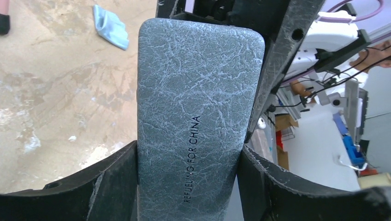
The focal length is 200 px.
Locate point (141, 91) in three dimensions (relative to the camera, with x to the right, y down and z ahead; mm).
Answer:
(-30, -11, 104)

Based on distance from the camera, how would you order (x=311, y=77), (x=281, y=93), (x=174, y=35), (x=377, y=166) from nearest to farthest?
(x=174, y=35) < (x=311, y=77) < (x=281, y=93) < (x=377, y=166)

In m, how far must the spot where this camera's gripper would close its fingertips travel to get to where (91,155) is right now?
0.225

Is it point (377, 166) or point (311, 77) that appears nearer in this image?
point (311, 77)

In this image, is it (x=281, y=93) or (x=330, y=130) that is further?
(x=330, y=130)

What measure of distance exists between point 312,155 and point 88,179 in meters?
2.748

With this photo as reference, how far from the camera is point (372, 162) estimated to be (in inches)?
86.09

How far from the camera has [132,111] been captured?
0.392 metres

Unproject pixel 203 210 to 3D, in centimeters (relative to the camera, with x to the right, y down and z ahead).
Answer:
(0.3, 6.6, 13.2)

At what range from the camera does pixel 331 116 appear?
8.379 ft

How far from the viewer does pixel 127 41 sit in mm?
436

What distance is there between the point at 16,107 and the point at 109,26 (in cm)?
23.2

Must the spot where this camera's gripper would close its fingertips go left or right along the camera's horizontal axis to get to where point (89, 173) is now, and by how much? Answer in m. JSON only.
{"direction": "left", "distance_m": 0.039}

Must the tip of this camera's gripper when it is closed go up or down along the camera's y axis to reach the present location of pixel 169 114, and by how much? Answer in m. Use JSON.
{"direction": "up", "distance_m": 0.023}

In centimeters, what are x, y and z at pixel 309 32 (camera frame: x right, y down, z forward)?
(18.6, -13.5, 32.9)

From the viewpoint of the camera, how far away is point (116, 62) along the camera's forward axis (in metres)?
0.401

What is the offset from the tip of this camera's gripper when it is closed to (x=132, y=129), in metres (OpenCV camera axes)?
(-0.117, 0.009, 0.229)

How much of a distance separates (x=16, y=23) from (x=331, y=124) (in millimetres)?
2941

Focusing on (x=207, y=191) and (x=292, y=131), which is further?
(x=292, y=131)

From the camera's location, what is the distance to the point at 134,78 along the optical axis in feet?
1.395

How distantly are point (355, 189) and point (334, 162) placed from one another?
0.333 metres

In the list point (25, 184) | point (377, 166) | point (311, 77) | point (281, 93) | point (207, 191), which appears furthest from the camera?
point (377, 166)

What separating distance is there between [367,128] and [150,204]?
3.182m

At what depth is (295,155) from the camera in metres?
2.520

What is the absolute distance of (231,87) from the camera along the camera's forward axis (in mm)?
103

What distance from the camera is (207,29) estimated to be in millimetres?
93
